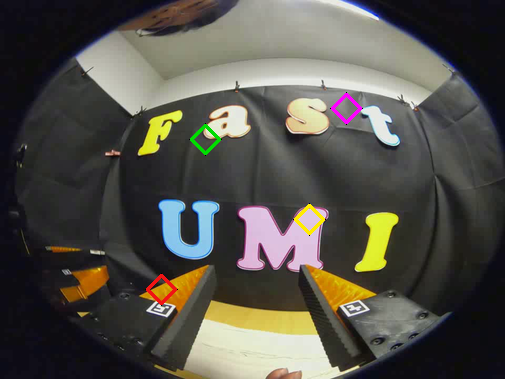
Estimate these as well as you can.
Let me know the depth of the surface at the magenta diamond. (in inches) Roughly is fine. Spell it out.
Twenty-five inches
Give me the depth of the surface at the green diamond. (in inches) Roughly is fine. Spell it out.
Twenty-nine inches
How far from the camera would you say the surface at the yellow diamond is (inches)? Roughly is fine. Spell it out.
Twenty-four inches
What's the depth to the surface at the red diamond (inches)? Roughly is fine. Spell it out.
Three inches
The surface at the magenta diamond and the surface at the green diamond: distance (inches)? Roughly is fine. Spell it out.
Twenty-eight inches
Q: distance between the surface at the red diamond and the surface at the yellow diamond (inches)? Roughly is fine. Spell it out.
Twenty-three inches
